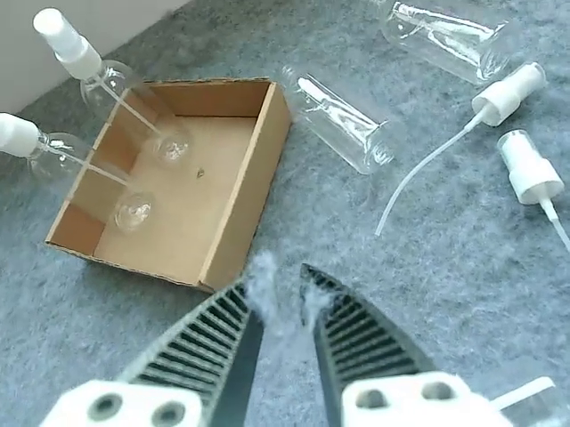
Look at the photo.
1. For my depth test, please say which of the surface at <478, 48> and the surface at <186, 134> is the farther object.
The surface at <186, 134>.
2. Distance of the surface at <186, 134> relative to the surface at <360, 79>?
Roughly 0.148 metres.
3. how far away is the surface at <478, 48> from the surface at <252, 405>
Roughly 0.273 metres.
4. Estimate the true distance between the surface at <297, 233> and the surface at <85, 152>.
Roughly 0.157 metres.
5. what depth is the surface at <4, 39> at
Roughly 0.407 metres.
